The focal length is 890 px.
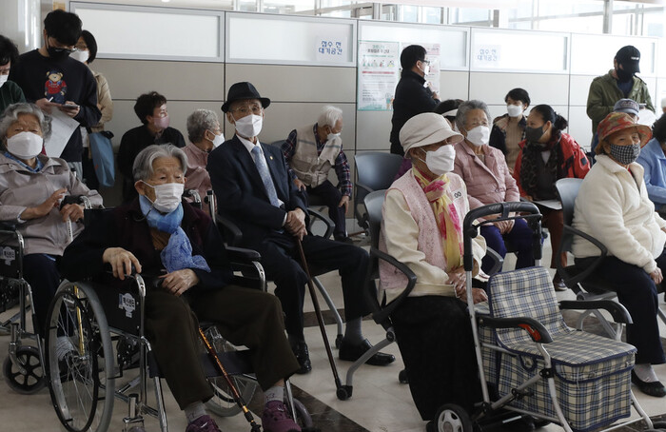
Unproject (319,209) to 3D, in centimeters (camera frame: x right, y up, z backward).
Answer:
(-10, 5, -677)

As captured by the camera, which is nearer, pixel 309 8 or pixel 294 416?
pixel 294 416

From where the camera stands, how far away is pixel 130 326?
2813mm

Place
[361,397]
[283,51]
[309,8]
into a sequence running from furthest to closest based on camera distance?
[309,8] → [283,51] → [361,397]

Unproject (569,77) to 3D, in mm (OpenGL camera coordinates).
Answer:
(2221, 1300, -8267)

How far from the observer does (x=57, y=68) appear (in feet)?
15.7

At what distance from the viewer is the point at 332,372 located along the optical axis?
381 cm

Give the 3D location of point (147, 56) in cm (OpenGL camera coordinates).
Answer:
(-132, 114, -641)

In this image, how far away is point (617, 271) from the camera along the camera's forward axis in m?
3.68

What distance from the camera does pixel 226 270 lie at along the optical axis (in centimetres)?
315

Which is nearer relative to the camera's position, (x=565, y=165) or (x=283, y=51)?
(x=565, y=165)

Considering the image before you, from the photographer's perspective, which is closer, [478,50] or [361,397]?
[361,397]

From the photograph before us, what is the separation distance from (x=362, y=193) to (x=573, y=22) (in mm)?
5014

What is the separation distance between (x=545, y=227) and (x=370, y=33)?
2.33 m

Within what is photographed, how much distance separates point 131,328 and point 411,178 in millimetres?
1165

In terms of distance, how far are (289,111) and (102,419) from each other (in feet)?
14.4

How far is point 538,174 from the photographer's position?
5.41m

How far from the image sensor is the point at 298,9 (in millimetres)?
8611

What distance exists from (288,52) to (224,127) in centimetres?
84

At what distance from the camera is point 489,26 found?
8.50 meters

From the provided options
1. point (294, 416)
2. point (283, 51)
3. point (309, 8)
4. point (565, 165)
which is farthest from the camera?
point (309, 8)

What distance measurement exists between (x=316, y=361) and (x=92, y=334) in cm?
141

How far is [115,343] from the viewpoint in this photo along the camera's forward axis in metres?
3.93
